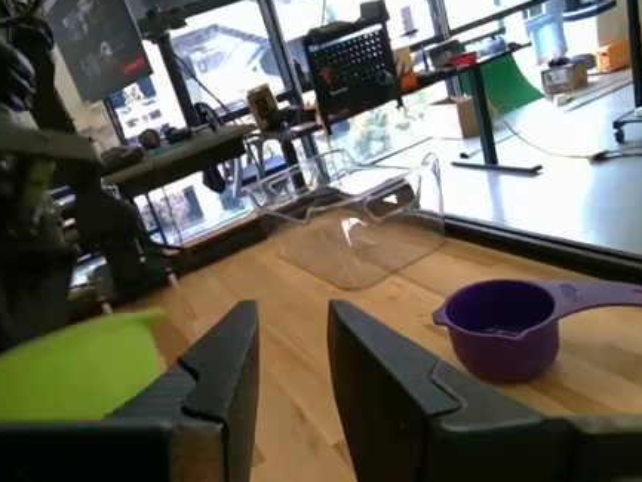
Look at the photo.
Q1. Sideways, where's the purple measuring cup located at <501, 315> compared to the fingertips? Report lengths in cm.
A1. Right: 17.9 centimetres.

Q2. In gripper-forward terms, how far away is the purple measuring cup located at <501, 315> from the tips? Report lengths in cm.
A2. About 22.6 centimetres.

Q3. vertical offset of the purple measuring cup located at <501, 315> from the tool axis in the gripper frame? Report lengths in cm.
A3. Down: 12.9 centimetres.

